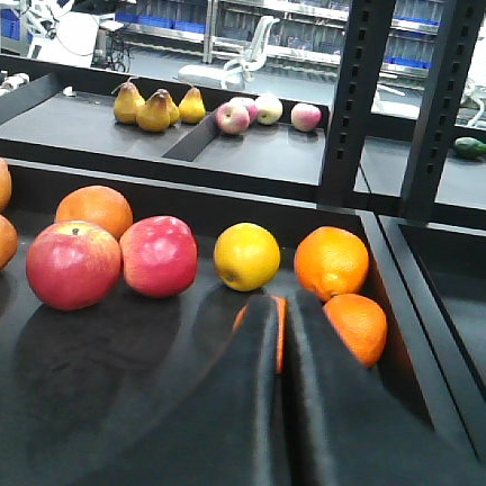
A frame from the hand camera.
Set the gripper width for the lemon at pixel (245, 255): how wide is it in centimetres? Roughly is fine.
Answer: 8 centimeters.
